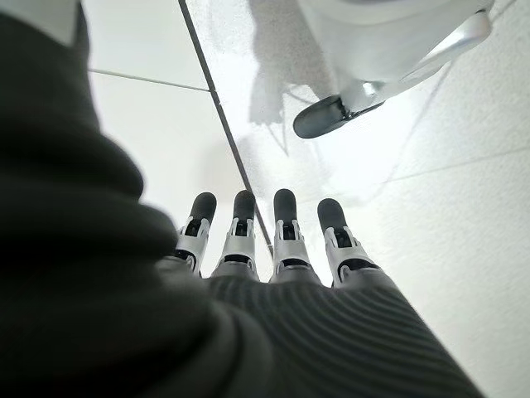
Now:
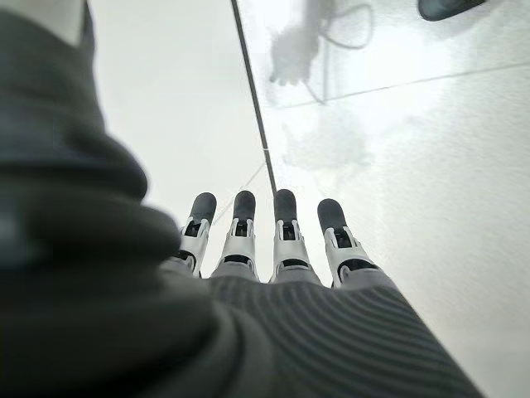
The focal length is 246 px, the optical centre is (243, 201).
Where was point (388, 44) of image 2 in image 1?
[377, 121]
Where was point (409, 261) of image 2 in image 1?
[441, 324]
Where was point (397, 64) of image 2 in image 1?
[388, 137]
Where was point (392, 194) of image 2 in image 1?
[408, 256]
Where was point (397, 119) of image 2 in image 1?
[398, 185]
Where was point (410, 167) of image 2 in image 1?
[420, 228]
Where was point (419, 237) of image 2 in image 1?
[445, 298]
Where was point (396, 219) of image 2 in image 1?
[418, 281]
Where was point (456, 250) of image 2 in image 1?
[485, 307]
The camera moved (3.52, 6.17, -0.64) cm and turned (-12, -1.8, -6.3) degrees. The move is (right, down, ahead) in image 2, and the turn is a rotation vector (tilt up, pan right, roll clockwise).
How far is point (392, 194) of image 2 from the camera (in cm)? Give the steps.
In image 1: (408, 256)
Lens distortion: small
Corrected for the turn = (408, 256) rotated by (12, 1.8, 6.3) degrees = (410, 222)
Parallax in y = 222 - 194 = 28 px
Pixels from centre = 222 - 201 = 21 px
Depth = (focal length * move down - pixels from centre * move ahead) / parallax = (246 * 6.17 - 21 * (-0.64)) / 28 = (1517.82 - (-13.44)) / 28 = 1531.26 / 28 = 54.7 cm
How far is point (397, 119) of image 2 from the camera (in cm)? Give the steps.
In image 1: (398, 185)
Lens distortion: small
Corrected for the turn = (398, 185) rotated by (12, 1.8, 6.3) degrees = (418, 150)
Parallax in y = 150 - 119 = 31 px
Pixels from centre = 150 - 201 = -51 px
Depth = (focal length * move down - pixels from centre * move ahead) / parallax = (246 * 6.17 - (-51) * (-0.64)) / 31 = (1517.82 - 32.64) / 31 = 1485.18 / 31 = 47.9 cm
